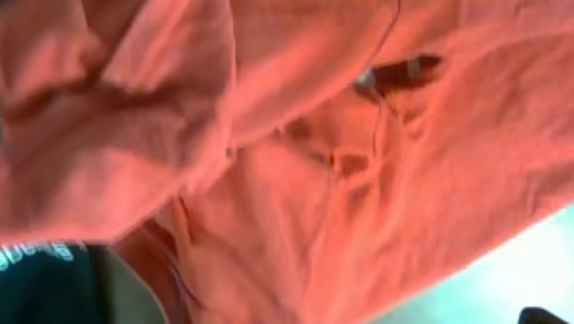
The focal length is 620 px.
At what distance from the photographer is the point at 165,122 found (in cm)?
23.5

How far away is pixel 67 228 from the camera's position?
226 millimetres

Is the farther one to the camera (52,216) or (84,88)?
(84,88)

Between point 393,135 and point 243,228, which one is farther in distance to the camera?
point 393,135

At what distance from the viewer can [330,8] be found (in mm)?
276

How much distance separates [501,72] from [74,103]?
234 millimetres

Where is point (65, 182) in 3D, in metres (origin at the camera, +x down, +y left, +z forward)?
(0.008, 0.082, 0.225)

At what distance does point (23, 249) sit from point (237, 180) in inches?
4.34

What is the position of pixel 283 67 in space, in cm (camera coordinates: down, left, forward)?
(-4.1, 0.2, 26.2)

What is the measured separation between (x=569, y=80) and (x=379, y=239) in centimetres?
14.8

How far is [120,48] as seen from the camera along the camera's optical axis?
0.23 meters

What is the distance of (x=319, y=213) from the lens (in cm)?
29.5

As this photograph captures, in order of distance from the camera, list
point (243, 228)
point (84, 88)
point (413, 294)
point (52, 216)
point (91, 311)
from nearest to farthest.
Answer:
point (52, 216) → point (84, 88) → point (243, 228) → point (91, 311) → point (413, 294)

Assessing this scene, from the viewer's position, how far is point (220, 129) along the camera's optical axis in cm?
23.9

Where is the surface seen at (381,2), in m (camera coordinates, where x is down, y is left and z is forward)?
(-0.074, -0.044, 0.285)

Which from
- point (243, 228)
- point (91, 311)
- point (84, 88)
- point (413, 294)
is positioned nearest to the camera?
point (84, 88)

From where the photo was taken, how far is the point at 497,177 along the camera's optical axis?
1.184 feet

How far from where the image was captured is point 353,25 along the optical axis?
0.912 feet

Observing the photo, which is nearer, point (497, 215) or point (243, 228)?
point (243, 228)

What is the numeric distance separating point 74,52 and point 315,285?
0.16 meters

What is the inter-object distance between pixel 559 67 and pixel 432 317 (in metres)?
0.17

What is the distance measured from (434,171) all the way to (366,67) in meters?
0.09

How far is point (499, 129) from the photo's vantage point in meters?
0.36
